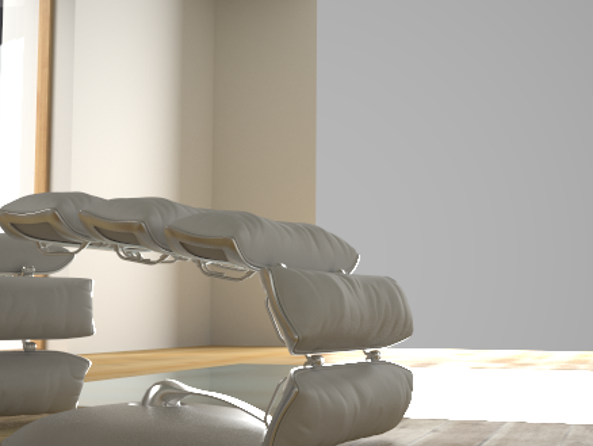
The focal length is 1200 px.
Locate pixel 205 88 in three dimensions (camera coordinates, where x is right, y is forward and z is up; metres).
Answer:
(-0.62, 8.13, 0.91)

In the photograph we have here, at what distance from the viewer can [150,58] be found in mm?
7238

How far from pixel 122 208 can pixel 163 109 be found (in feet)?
18.3

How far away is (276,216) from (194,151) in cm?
71

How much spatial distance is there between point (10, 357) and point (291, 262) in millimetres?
746

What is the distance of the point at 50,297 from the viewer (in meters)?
2.45

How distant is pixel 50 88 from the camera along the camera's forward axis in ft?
20.6

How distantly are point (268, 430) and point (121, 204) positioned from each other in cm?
44

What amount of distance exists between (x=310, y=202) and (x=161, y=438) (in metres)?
6.13

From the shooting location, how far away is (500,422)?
2599 millimetres

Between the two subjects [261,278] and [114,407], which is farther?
[114,407]

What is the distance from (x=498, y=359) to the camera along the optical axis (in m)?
6.05

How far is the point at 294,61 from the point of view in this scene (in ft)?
26.7

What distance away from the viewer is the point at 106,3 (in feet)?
21.8

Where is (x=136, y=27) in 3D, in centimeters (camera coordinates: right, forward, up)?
(-94, 703, 115)

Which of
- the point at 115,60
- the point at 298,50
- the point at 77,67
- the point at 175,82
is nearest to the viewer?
the point at 77,67

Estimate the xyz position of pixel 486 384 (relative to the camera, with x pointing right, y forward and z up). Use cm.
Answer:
(62, 396, -53)

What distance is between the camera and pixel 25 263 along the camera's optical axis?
99.6 inches

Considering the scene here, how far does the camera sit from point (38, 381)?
8.03ft

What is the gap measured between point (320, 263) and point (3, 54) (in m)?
4.09

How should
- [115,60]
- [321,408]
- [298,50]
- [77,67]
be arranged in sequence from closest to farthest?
[321,408]
[77,67]
[115,60]
[298,50]

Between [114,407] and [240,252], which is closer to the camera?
[240,252]

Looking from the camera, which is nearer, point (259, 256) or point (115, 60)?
point (259, 256)
